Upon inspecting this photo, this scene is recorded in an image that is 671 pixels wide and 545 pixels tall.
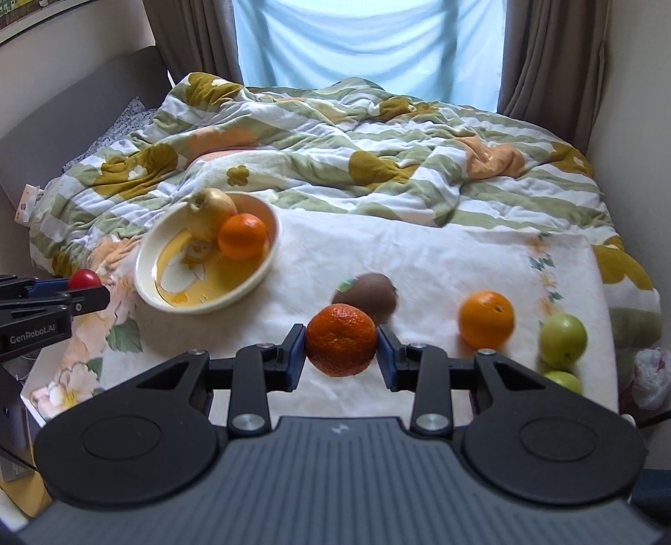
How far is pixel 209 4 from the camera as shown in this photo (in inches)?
38.67

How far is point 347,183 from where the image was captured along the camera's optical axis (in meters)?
0.75

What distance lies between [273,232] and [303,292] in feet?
0.27

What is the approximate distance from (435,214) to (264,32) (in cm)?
133.9

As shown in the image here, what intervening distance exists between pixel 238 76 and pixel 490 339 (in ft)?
5.16

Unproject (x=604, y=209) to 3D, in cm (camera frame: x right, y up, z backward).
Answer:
(73.9, 13.2, -62.4)

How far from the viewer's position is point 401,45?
3.821 ft

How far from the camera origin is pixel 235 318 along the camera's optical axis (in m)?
0.31

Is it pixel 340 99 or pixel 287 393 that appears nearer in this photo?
pixel 287 393

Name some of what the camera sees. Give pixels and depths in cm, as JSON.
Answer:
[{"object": "rough orange mandarin", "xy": [340, 346], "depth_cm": 11.7}]

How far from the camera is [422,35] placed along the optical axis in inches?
43.41

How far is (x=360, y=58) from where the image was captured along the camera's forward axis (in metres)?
1.25

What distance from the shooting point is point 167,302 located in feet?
1.05

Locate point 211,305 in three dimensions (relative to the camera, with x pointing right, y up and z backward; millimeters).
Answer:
(-124, -47, -285)

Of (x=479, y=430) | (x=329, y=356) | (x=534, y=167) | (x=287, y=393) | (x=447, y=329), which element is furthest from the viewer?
(x=534, y=167)

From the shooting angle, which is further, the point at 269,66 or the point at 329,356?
the point at 269,66

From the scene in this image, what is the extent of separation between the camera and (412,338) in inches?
11.28

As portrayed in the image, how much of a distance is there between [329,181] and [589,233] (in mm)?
678
